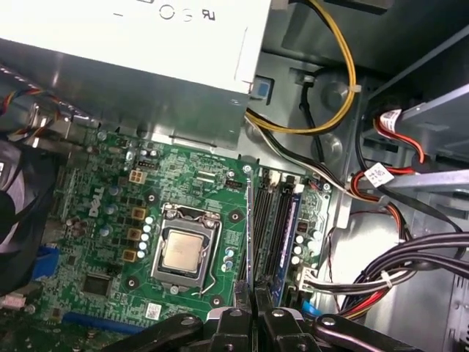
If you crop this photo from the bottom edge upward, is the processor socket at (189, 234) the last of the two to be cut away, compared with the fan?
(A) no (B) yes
A
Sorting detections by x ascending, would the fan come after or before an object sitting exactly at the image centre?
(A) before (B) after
A
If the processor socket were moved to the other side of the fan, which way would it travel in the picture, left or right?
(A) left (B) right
A
